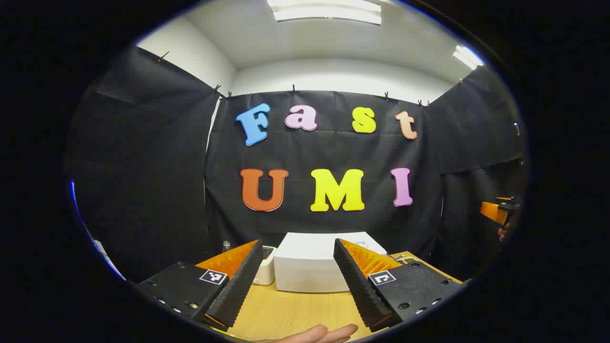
how far apart pixel (375, 174) and pixel (350, 116)
A) 244 mm
B) 494 mm
B
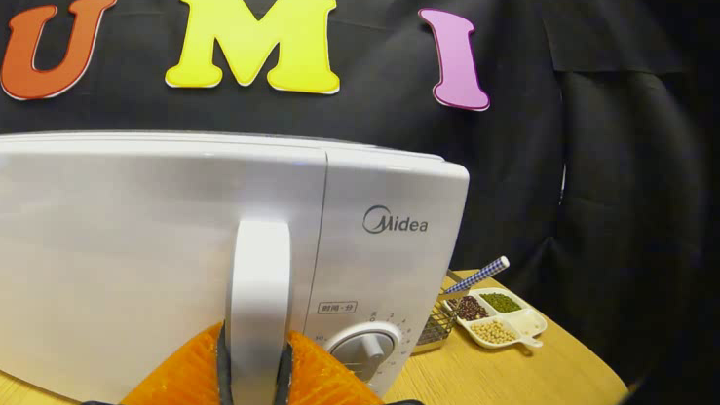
how far apart the microwave handle @ (258, 305) and pixel (71, 360)
A) 18 mm
B) 132 mm
C) 68 mm
D) 35 mm
B
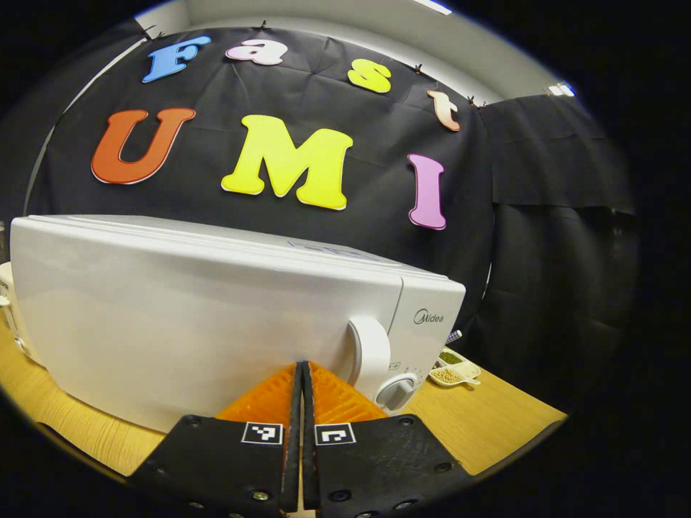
how far apart pixel (206, 329) and the white microwave @ (193, 316)
A) 11 mm
B) 22 mm
A
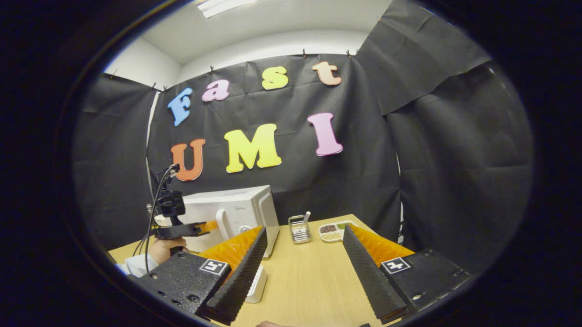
how far apart the microwave @ (239, 207) and pixel (312, 69)
A) 2344 mm
B) 1142 mm
B
